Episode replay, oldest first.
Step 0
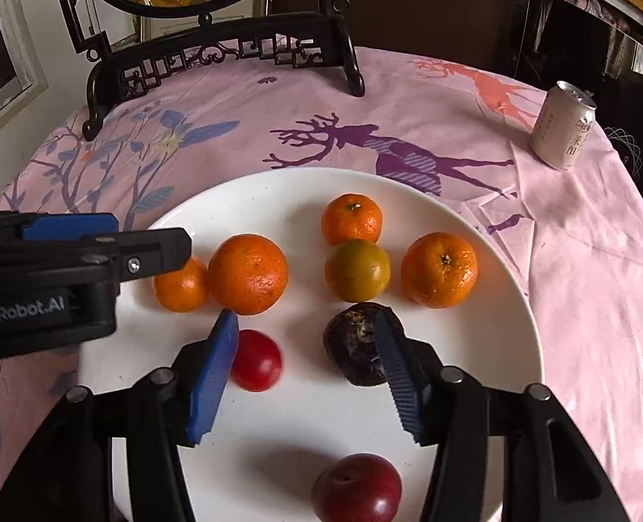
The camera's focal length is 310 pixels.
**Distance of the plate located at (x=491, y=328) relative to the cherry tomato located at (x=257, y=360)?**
0.129 m

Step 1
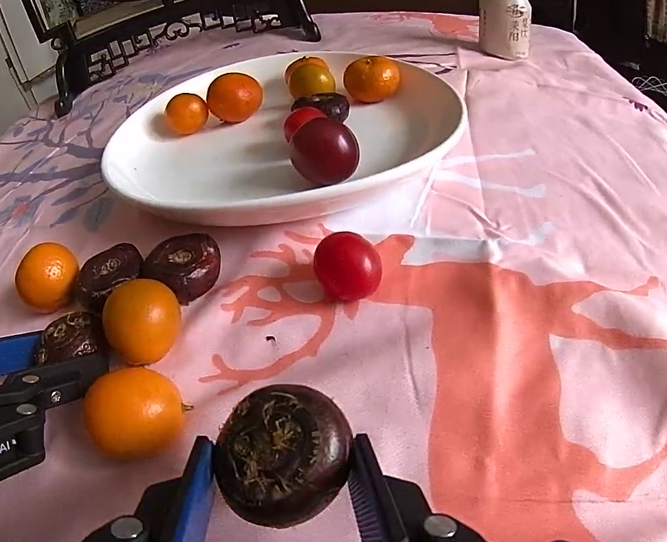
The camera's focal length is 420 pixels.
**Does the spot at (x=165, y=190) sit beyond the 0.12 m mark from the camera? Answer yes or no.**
yes

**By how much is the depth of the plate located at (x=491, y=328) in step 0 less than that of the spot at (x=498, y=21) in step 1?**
0.254 m

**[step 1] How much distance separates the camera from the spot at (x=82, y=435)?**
0.149 m

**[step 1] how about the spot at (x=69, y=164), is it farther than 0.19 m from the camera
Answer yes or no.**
yes

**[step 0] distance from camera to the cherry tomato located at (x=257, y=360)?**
0.143 m

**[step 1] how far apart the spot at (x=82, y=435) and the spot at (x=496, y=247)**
0.215 m

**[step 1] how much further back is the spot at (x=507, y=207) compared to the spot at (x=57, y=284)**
0.038 m

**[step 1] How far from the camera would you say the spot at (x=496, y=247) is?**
0.204 m

